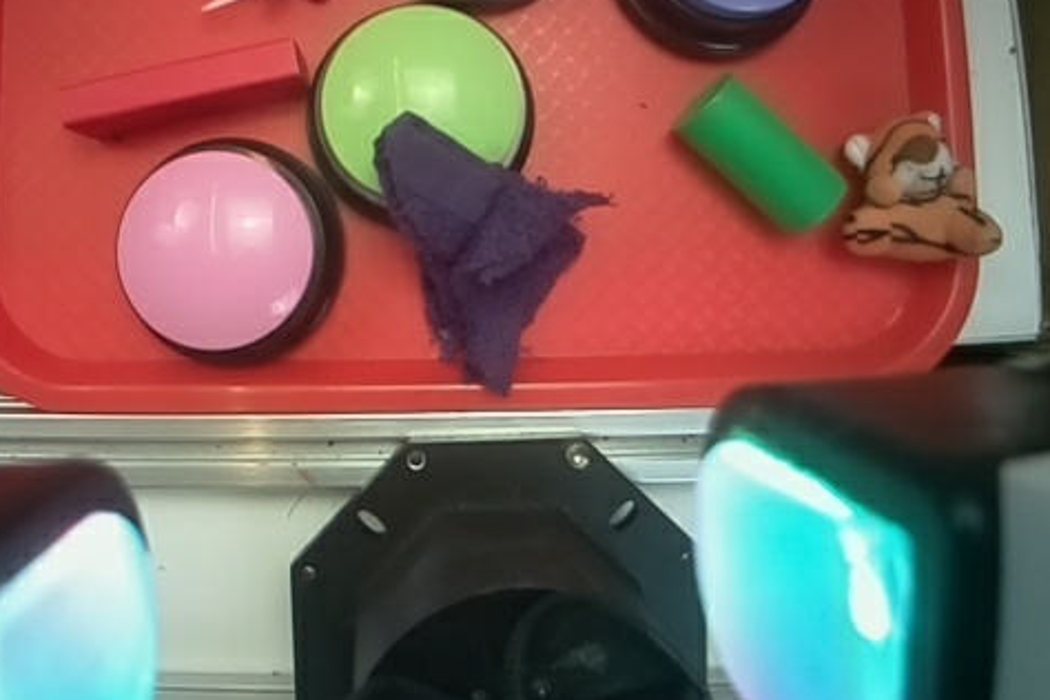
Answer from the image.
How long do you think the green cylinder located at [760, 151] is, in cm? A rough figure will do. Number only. 7
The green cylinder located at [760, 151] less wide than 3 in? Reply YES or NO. YES
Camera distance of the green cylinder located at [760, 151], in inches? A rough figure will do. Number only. 10
